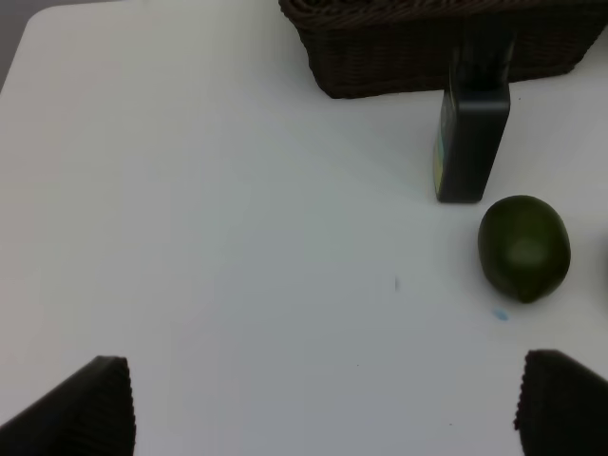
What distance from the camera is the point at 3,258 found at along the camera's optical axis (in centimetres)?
43.2

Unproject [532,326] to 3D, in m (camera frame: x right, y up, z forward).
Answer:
(0.148, -0.063, 0.387)

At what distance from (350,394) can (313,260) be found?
0.335ft

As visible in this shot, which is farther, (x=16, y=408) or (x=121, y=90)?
(x=121, y=90)

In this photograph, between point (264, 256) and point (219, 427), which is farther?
point (264, 256)

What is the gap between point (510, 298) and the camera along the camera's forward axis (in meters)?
0.40

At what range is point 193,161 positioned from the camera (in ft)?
1.58

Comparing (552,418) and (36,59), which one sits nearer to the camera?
(552,418)

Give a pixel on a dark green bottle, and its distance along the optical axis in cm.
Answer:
(472,133), 38.2 cm

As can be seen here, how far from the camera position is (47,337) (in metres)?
0.39

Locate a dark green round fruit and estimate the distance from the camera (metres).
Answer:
[523,246], 0.369 metres

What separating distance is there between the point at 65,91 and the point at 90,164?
100mm

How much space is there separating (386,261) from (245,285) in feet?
0.34

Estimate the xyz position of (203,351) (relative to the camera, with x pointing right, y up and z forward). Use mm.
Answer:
(-70, -79, 384)

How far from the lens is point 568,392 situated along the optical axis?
10.1 cm

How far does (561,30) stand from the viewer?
46.5 centimetres

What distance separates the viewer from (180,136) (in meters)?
0.50

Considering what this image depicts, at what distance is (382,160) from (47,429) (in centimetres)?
40.8

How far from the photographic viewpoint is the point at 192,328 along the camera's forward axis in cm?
39.4
